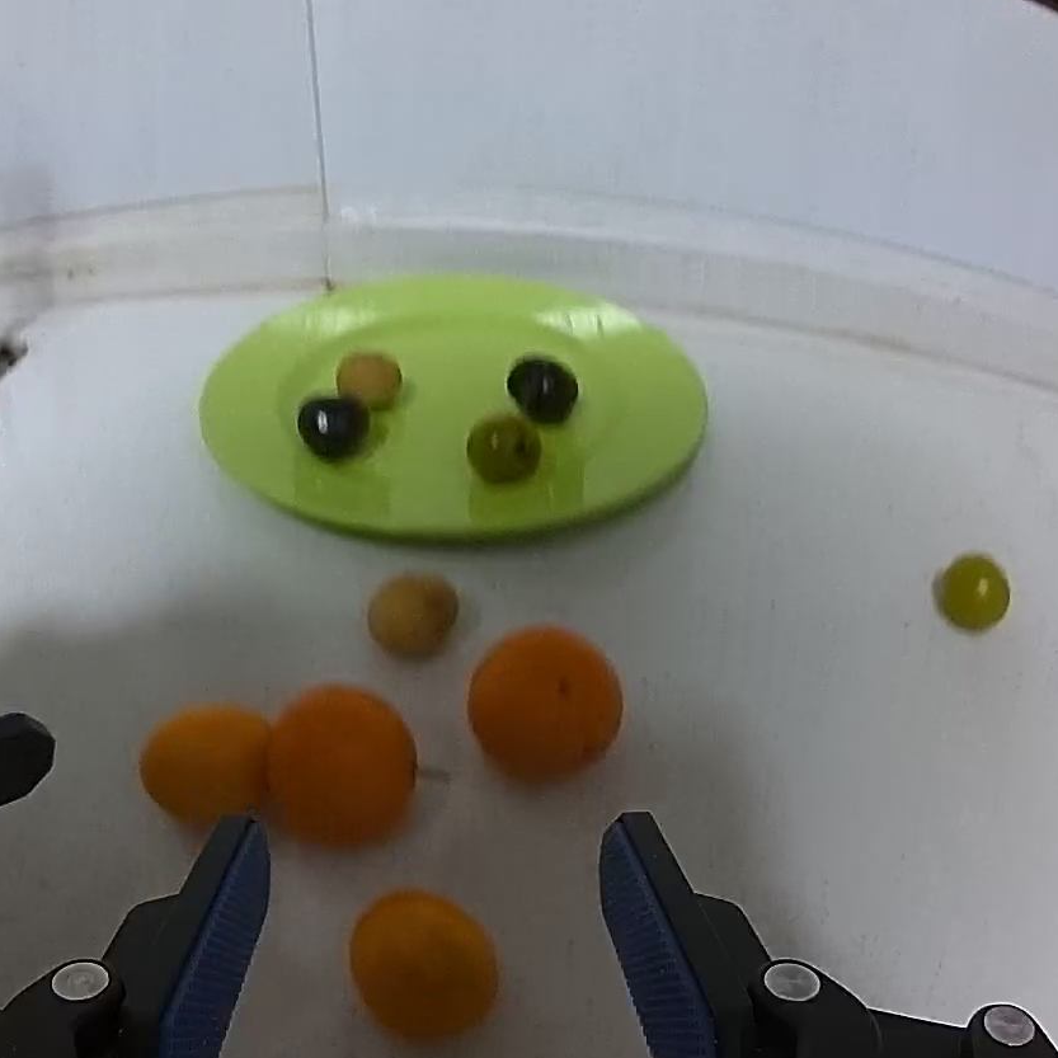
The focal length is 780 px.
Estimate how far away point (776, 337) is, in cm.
40.2
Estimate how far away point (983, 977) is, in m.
0.158
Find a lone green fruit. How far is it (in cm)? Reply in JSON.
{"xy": [973, 593], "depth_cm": 23.3}
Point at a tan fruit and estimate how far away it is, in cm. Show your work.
Location: (409, 614)
Endpoints: (366, 616), (459, 616)
Apparent span = 459 − 366 = 93 px
Actual span ≈ 2.8 cm
Distance from the camera = focal length × actual span / apparent span = 780 × 2.8 / 93 = 23.5 cm
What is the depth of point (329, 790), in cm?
17.9
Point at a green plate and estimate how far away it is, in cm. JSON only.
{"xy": [625, 356], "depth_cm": 34.8}
